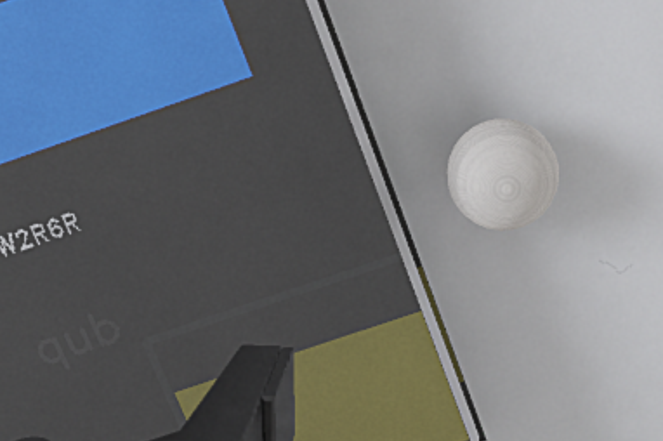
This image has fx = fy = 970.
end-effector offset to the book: 7.6 centimetres to the left / 2.0 centimetres up / 7.7 centimetres forward
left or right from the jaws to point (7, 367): left
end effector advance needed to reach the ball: 8.4 centimetres
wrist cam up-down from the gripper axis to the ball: 1.1 centimetres up
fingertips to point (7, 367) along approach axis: 7.7 centimetres
